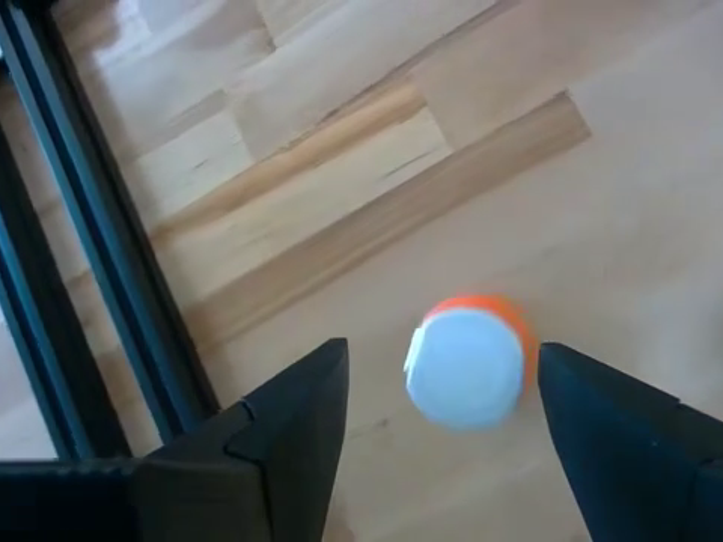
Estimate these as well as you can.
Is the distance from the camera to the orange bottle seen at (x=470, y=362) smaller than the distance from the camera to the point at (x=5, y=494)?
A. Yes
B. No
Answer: B
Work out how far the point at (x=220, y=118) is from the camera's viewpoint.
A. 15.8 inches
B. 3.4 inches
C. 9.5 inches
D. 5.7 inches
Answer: C
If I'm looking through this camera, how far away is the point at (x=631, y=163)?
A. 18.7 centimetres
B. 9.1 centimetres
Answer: A
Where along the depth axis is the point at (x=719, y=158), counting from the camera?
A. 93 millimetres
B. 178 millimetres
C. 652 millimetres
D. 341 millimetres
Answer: B
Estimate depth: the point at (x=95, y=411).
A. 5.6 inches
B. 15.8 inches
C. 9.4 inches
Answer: C
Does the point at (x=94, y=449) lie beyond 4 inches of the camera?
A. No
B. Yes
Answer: B
